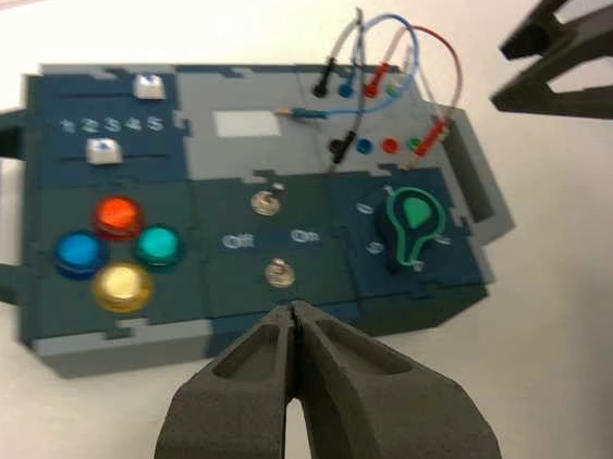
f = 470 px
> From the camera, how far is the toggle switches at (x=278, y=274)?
312 millimeters, roughly.
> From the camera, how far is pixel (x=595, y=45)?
264 millimeters, roughly.
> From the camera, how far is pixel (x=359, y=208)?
354 millimeters, roughly.
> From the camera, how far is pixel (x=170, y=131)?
341 millimeters, roughly.
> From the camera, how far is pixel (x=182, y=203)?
317 millimeters, roughly.
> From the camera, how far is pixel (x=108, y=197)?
303 millimeters, roughly.
